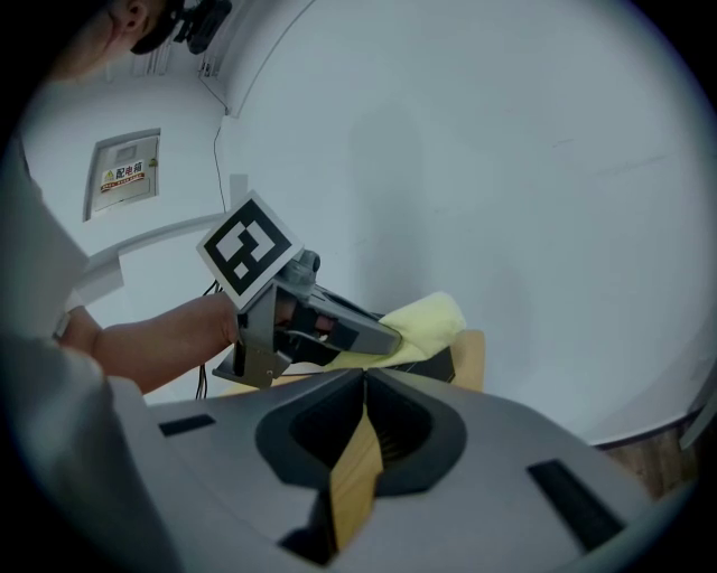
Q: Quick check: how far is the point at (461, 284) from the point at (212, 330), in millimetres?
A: 423 mm
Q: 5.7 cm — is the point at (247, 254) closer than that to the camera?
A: nope
